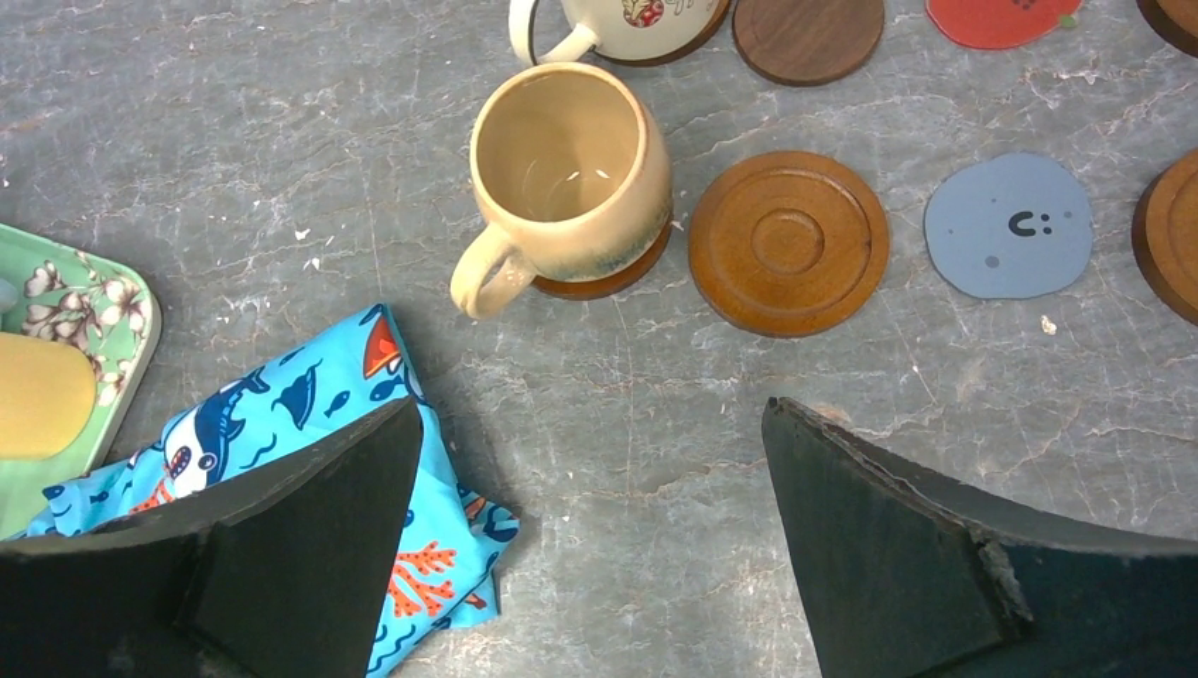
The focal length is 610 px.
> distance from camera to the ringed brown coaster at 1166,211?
311 mm
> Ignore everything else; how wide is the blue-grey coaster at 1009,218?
86 mm
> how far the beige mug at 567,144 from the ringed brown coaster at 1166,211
312 mm
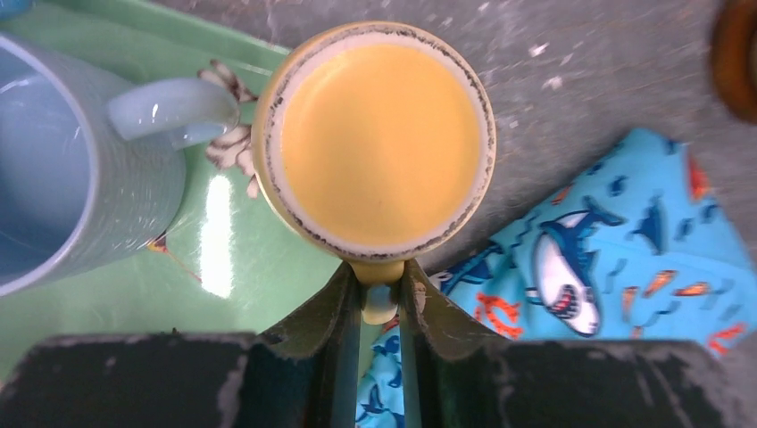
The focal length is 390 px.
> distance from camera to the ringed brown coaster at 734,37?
274 mm
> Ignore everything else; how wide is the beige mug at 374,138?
57 mm
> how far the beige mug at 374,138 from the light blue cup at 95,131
100 mm
